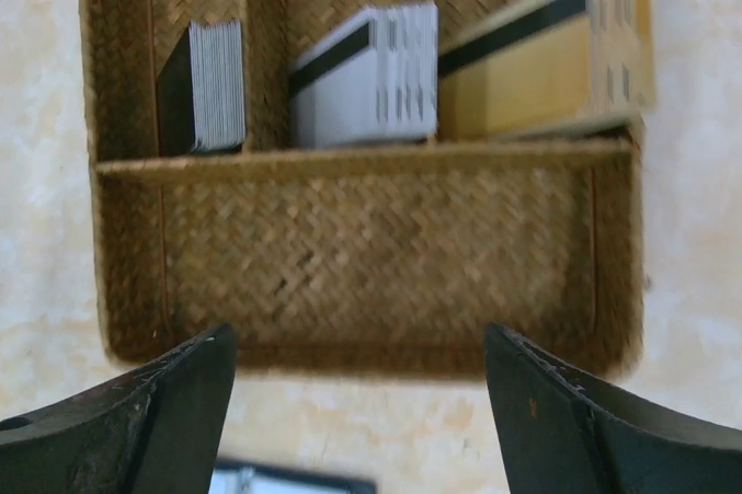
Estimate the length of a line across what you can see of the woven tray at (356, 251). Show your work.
Real size ≈ 25.2 cm
Edges: (92, 189), (639, 189)
Apparent size = 639 - 92 = 547 px
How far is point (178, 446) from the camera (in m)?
0.101
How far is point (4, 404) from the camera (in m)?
0.317
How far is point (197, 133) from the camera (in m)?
0.219
